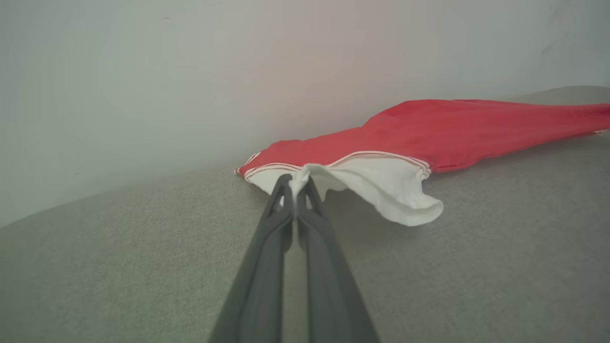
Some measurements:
Input: the depth at point (483, 174)? No need to be exact. Tell me briefly.
Output: From the lens, point (483, 174) is about 233 mm away.
Input: Range to the garment near (452, 128)? No need to be exact. Answer in a sentence.
Output: The estimated depth of the garment near (452, 128) from the camera is 295 mm.
Input: Can you tell me whether point (204, 174) or the pale wall near (190, 71) is closer to the camera? Answer in a sentence.
Output: Comparing how far point (204, 174) and the pale wall near (190, 71) are from the camera, the nearer is point (204, 174).
Input: Compare the depth of point (417, 54) and point (427, 120). Which is farther? Answer in a sentence.
Output: Of point (417, 54) and point (427, 120), the one sitting further away is point (417, 54).
Input: Which is further into the scene, point (91, 128) or point (447, 128)? Answer in a sentence.
Output: Of point (91, 128) and point (447, 128), the more distant from the viewpoint is point (91, 128).
Input: So how far away from us is point (45, 93) in this picture? No need to be exact. Tell me briefly.
Output: From the lens, point (45, 93) is about 354 mm away.
Input: How far apart, point to point, are the pale wall near (190, 71) and the garment near (452, 128)? No need to be exact. Answer in a sentence.
Output: A straight line from the pale wall near (190, 71) to the garment near (452, 128) would be 407 mm long.
Input: How far apart are point (204, 174) and point (45, 93) in real space, point to point? No need to be exact. Tell me briefly.
Output: The distance separating point (204, 174) and point (45, 93) is roughly 322 mm.
